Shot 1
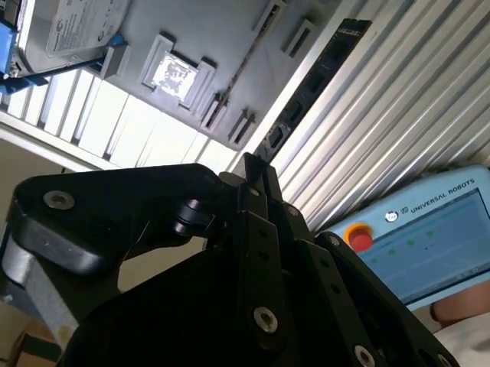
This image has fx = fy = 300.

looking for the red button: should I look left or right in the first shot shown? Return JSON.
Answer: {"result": "right"}
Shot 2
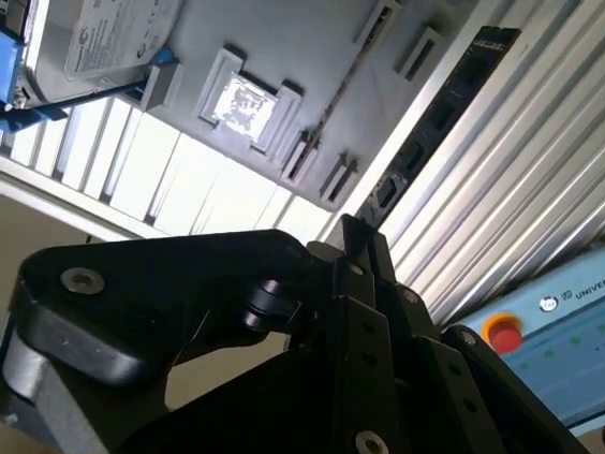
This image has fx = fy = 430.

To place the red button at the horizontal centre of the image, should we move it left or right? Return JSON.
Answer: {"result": "left"}
